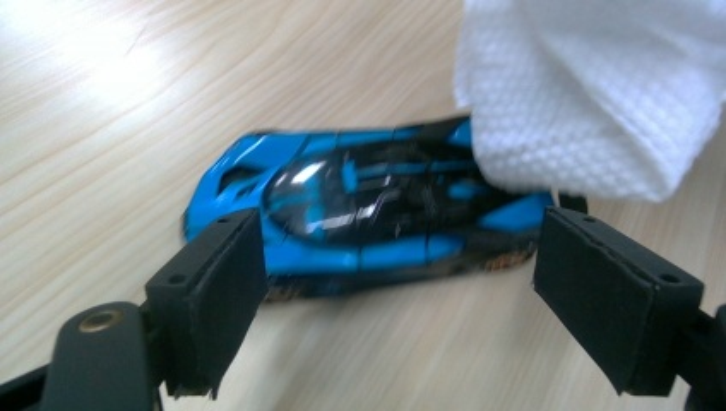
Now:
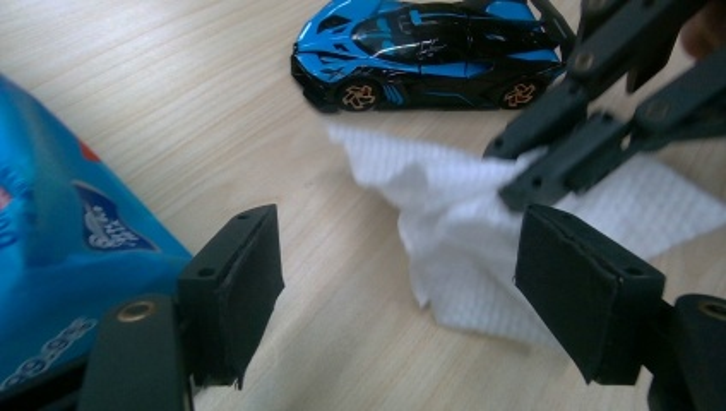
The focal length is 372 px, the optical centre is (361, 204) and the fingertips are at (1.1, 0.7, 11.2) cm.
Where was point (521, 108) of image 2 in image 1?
[508, 271]
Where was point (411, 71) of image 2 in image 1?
[348, 263]
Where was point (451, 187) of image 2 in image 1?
out of view
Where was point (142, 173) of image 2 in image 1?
out of view
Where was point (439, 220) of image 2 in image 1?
out of view
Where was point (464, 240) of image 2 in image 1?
out of view
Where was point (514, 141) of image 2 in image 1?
out of view
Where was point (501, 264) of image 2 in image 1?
out of view
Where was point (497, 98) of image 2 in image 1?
[476, 266]
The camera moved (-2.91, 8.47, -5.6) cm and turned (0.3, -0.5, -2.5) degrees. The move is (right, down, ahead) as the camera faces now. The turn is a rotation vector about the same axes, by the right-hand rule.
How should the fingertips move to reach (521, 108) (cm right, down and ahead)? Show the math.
Match in image 1: (508, 271)
Lens distortion: small
Corrected for the turn = (508, 271) rotated by (-0.3, 0.5, 2.5) degrees = (509, 280)
Parallax in y = 280 - 108 = 172 px
Pixels from centre = 280 - 204 = 76 px
Depth = (focal length * move down - pixels from centre * move ahead) / parallax = (372 * 8.47 - 76 * (-5.6)) / 172 = (3150.84 - (-425.6)) / 172 = 3576.44 / 172 = 20.8 cm
Right of the camera = (x - centre x) * depth / focal length = (521 - 361) * 20.8 / 372 = 8.9 cm
Down from the camera = (y - centre y) * depth / focal length = (108 - 204) * 20.8 / 372 = -5.4 cm
From the fingertips = (right, down, depth) - fingertips = (8.9, -5.4, 20.8) - (1.1, 0.7, 11.2) = (7.8, -6.1, 9.6) cm
Between the fingers? no
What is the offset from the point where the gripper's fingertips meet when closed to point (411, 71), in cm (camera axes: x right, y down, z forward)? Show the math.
Match in image 1: (348, 263)
Lens distortion: small
Corrected for the turn = (348, 263) rotated by (-0.3, 0.5, 2.5) degrees = (349, 264)
Parallax in y = 264 - 71 = 193 px
Pixels from centre = 264 - 204 = 60 px
Depth = (focal length * move down - pixels from centre * move ahead) / parallax = (372 * 8.47 - 60 * (-5.6)) / 193 = (3150.84 - (-336)) / 193 = 3486.84 / 193 = 18.1 cm
Right of the camera = (x - centre x) * depth / focal length = (411 - 361) * 18.1 / 372 = 2.4 cm
Down from the camera = (y - centre y) * depth / focal length = (71 - 204) * 18.1 / 372 = -6.5 cm
From the fingertips = (right, down, depth) - fingertips = (2.4, -6.5, 18.1) - (1.1, 0.7, 11.2) = (1.3, -7.2, 6.9) cm
Between the fingers? no
